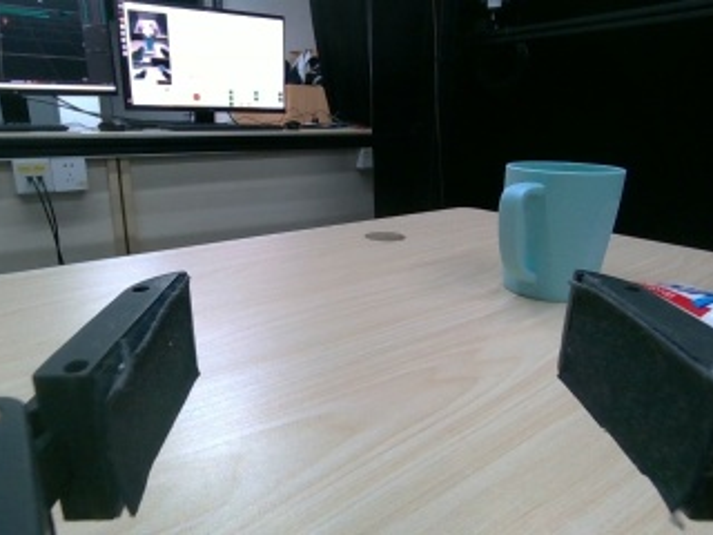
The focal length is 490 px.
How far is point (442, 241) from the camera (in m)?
0.557
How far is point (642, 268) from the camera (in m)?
0.461
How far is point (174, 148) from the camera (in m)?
1.369
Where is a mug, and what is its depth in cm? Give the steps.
Pixel: (560, 195)
Edge pixels: (499, 218), (606, 238)
Span in pixels = sqrt((606 - 499)**2 + (238 - 218)**2) = 109 px
Actual span ~ 8.4 cm
Depth = focal length * actual span / span in pixels = 490 * 8.4 / 109 = 37.8 cm
